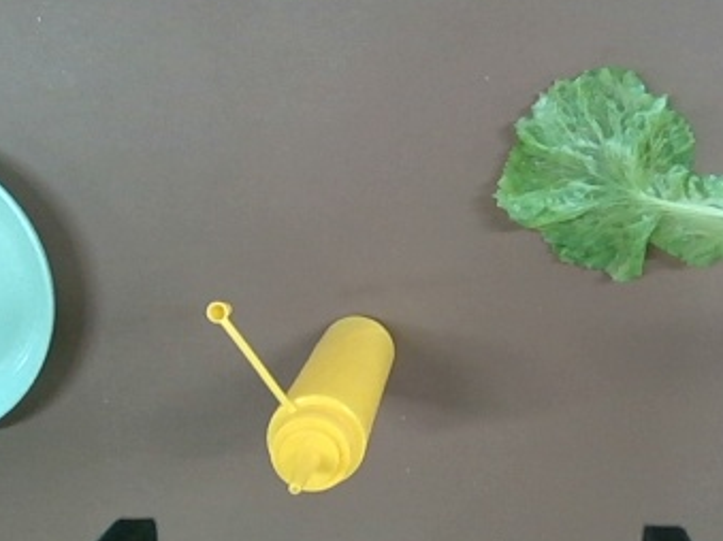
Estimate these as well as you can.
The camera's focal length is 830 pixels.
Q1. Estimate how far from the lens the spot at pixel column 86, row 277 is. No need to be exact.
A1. 55 cm from the camera.

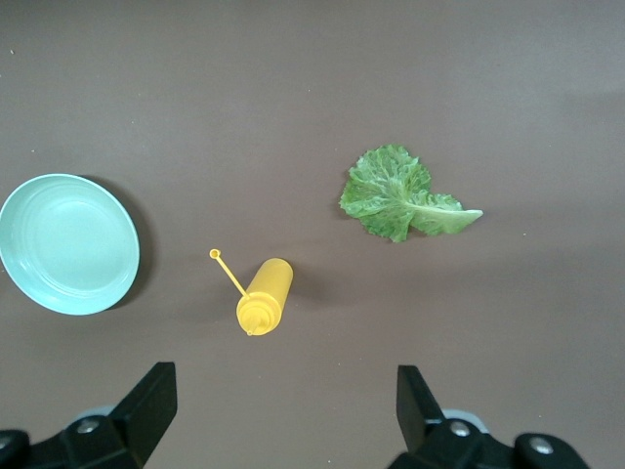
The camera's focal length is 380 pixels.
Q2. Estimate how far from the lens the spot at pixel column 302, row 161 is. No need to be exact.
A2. 50 cm from the camera.

